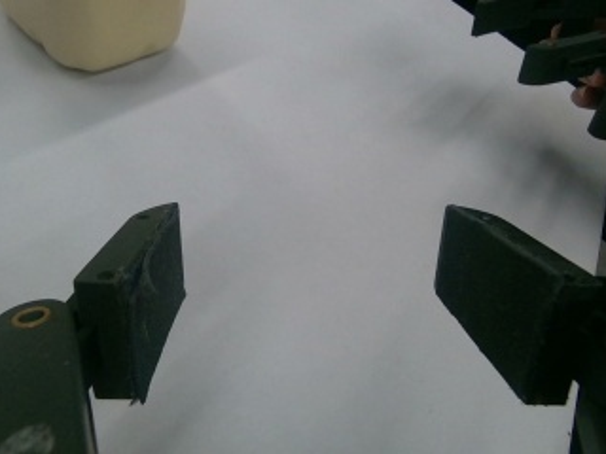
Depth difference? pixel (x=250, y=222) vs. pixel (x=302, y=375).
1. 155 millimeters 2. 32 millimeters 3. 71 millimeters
2

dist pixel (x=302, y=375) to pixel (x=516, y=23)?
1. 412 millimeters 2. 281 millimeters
2

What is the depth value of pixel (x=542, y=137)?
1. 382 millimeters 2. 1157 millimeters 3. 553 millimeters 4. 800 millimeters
1

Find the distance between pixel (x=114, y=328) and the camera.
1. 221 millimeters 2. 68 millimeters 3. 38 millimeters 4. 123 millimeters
2

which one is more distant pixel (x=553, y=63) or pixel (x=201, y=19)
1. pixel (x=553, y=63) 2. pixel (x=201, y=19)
2

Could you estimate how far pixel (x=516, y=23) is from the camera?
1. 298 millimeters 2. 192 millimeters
1

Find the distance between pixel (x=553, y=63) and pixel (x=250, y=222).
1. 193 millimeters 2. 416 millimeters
1

